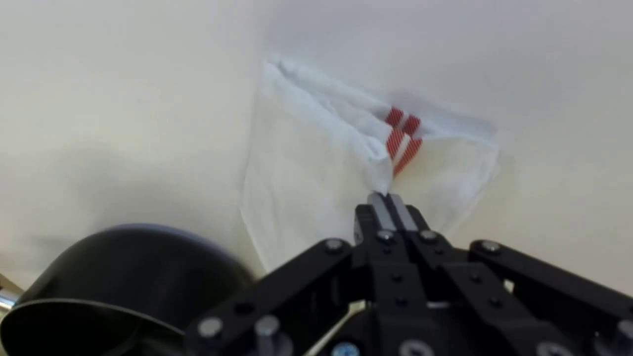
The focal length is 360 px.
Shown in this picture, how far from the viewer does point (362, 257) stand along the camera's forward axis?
0.409ft

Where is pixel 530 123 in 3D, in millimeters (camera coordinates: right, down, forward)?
(162, -42, 276)

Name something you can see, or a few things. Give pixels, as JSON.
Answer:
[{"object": "tea towel", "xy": [316, 149]}]

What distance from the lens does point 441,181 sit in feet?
0.998

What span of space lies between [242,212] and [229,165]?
46mm

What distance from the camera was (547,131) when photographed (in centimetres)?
27.9

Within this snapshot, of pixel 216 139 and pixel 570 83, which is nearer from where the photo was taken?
pixel 570 83

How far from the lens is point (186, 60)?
0.907ft

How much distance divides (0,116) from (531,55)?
0.440 metres

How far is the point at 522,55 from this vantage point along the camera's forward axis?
250mm

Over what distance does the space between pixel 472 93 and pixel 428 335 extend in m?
0.234

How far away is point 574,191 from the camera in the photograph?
12.09 inches

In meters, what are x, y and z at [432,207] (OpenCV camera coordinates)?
(0.099, 0.025, 0.315)

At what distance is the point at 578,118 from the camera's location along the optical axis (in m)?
0.271

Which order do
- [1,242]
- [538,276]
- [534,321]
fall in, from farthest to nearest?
[1,242]
[538,276]
[534,321]

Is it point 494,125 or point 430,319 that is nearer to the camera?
point 430,319

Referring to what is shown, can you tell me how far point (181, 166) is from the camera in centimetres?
33.6

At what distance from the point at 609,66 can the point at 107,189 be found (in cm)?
43.5
